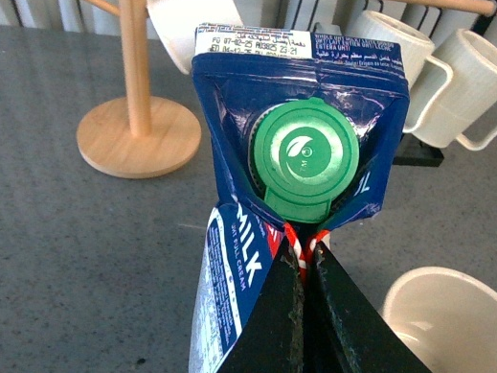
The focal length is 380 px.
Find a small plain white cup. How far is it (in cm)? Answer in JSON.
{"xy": [193, 14], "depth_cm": 31.2}
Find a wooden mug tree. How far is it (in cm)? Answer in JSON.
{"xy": [135, 125], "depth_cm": 39.8}
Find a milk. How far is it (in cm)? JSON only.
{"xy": [241, 269], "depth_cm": 10.5}
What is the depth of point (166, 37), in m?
0.312
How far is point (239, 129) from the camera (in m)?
0.116
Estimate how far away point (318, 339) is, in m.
0.078
